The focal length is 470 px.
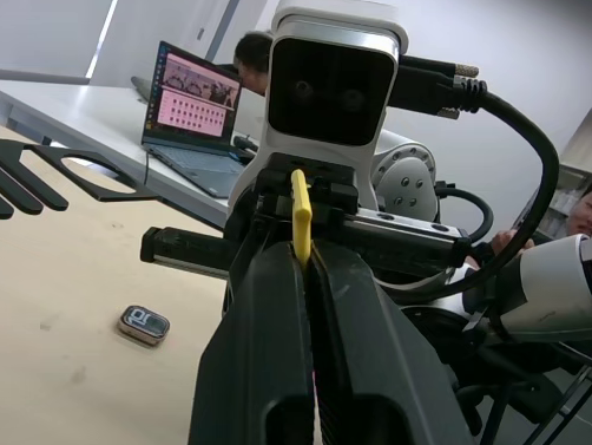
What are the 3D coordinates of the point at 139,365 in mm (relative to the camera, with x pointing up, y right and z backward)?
(-109, -120, -351)

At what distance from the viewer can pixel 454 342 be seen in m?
0.348

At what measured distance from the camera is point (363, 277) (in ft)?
0.253

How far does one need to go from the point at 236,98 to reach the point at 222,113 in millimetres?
69

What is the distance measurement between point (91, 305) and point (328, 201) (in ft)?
0.998

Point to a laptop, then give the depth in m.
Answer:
(190,104), 1.082 m

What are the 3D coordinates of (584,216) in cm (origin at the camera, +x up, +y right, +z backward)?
(1.4, 67.2, -112.0)

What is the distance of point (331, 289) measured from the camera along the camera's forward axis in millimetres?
73

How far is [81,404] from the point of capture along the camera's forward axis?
0.292 m

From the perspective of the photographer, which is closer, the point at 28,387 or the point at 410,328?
the point at 410,328

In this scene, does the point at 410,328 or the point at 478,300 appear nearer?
the point at 410,328

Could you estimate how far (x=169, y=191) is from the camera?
0.927 meters

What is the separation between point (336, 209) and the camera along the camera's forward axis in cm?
15.6

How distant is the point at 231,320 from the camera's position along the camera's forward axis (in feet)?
0.234

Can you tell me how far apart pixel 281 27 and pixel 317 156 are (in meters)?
0.050

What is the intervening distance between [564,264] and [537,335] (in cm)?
5.3

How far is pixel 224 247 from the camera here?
0.176m

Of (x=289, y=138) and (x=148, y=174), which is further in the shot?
(x=148, y=174)
